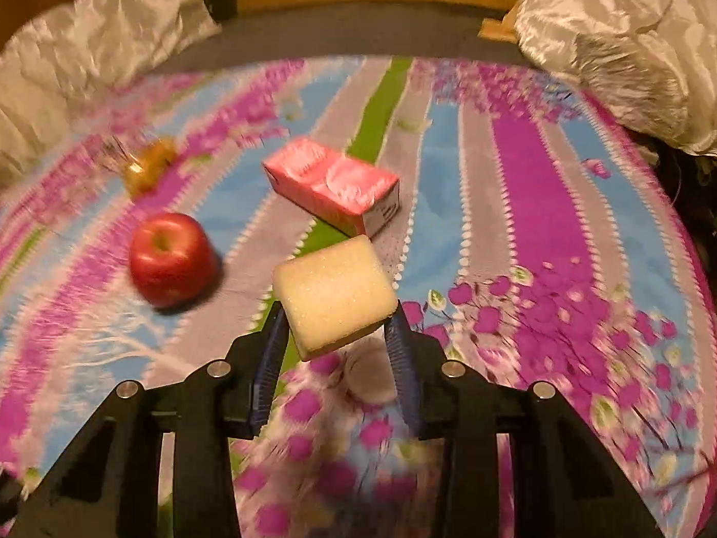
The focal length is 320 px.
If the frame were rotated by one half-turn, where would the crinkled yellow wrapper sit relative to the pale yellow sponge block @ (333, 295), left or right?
Right
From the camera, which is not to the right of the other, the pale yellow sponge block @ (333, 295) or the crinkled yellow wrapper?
The crinkled yellow wrapper
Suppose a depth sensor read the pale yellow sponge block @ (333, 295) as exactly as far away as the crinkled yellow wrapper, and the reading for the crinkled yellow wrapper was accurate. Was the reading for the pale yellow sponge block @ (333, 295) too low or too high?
Too high
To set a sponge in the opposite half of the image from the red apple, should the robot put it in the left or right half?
Right
